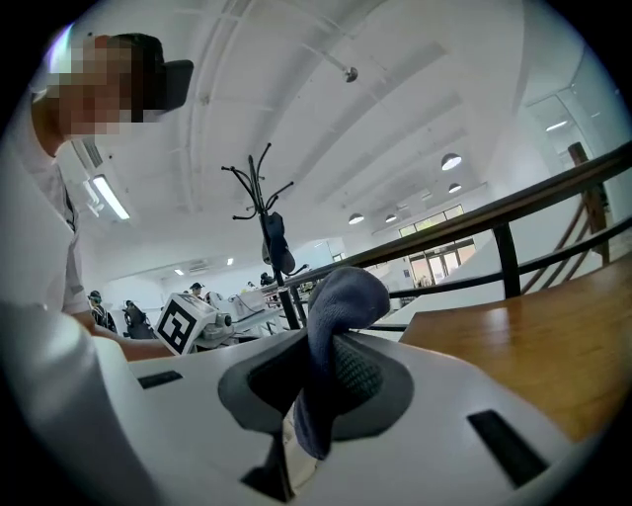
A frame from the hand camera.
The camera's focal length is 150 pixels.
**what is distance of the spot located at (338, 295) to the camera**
0.3 ft

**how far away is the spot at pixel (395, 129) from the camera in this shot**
10.9 ft

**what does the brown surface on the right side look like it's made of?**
It looks like it's made of wood.

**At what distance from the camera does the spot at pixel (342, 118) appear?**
9.7 ft

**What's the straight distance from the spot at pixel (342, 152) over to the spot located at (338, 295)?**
16.8 ft

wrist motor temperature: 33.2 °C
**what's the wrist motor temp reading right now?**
The wrist motor temperature is 33.2 °C.

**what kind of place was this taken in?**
It's a bright indoor space with a high white ceiling, like an open office or workshop.

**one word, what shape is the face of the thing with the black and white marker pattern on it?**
Square

